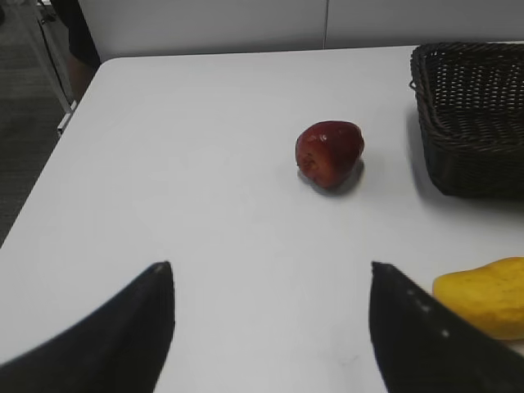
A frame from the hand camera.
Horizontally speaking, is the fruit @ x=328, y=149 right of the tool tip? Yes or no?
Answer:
Yes.
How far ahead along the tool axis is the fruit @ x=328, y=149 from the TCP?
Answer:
Roughly 30.9 centimetres.
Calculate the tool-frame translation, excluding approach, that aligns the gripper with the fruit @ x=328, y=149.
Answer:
6.4 centimetres right / 4.0 centimetres down.
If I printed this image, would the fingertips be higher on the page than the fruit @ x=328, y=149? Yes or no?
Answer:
No.
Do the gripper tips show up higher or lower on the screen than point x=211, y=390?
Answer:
Higher.
